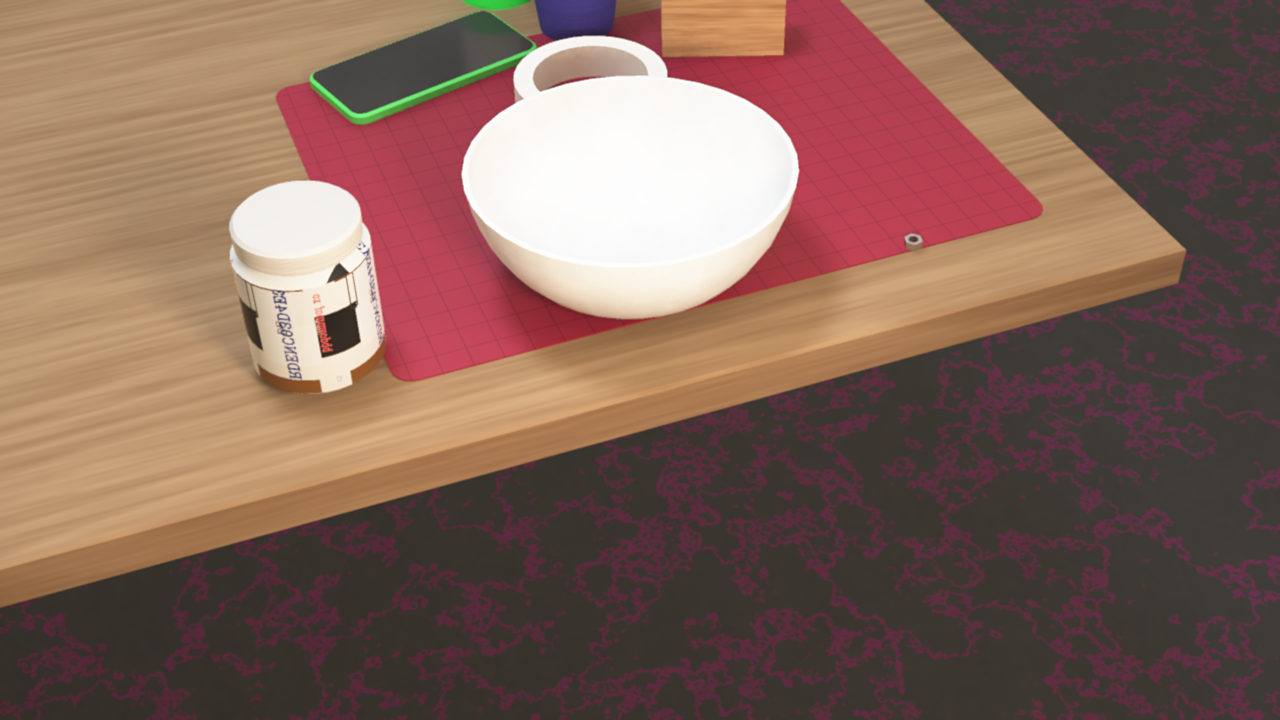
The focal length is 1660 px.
<question>Which object lies further away from the lens, the jar @ (307, 287) or the phone @ (421, 67)?</question>
<answer>the phone</answer>
<question>Which is closer to the camera if you compare the spot at pixel (406, 88) and the spot at pixel (1042, 56)?</question>
<answer>the spot at pixel (406, 88)</answer>
<question>Estimate the distance from the camera to the nut @ (913, 242). I need it in mm.</question>
<answer>around 974 mm</answer>
<question>The spot at pixel (1013, 338) or the bowl @ (630, 192), which one's closer?</question>
<answer>the bowl @ (630, 192)</answer>
